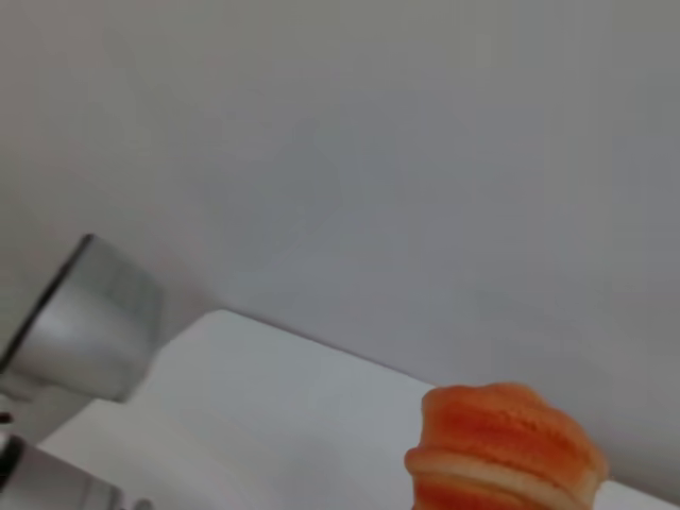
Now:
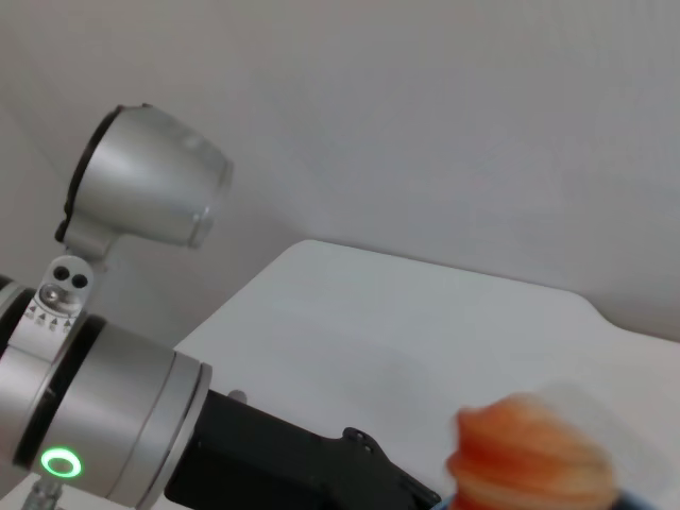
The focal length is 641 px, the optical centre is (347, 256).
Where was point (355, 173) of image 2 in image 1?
[270, 263]
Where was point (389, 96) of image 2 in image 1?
[305, 206]
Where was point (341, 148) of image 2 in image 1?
[258, 239]
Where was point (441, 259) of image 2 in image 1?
[344, 348]
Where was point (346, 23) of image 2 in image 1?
[270, 142]
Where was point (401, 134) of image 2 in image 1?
[314, 238]
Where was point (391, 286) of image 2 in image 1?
[296, 369]
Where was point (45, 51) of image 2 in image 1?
out of view
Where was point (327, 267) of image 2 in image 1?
[237, 341]
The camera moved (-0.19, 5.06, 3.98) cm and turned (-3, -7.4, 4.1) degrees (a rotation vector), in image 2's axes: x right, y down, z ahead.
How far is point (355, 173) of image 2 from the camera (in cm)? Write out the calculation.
Same point in image 1: (270, 263)
Lens distortion: small
Corrected for the turn = (270, 263) rotated by (3, 7.4, -4.1) degrees = (353, 232)
Parallax in y = 232 - 173 = 59 px
Pixels from centre = 232 - 256 = -24 px
Depth = (focal length * move down - pixels from centre * move ahead) / parallax = (641 * 5.06 - (-24) * 3.98) / 59 = (3243.46 - (-95.52)) / 59 = 3338.98 / 59 = 56.6 cm
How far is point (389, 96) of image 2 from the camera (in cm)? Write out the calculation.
Same point in image 1: (305, 206)
Lens distortion: small
Corrected for the turn = (305, 206) rotated by (3, 7.4, -4.1) degrees = (383, 172)
Parallax in y = 172 - 96 = 76 px
Pixels from centre = 172 - 256 = -84 px
Depth = (focal length * move down - pixels from centre * move ahead) / parallax = (641 * 5.06 - (-84) * 3.98) / 76 = (3243.46 - (-334.32)) / 76 = 3577.78 / 76 = 47.1 cm
